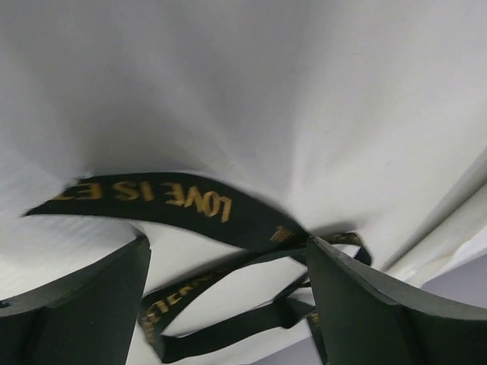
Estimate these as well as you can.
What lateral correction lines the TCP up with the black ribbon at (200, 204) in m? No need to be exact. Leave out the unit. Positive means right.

-0.01

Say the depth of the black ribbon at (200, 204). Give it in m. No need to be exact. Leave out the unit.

0.13

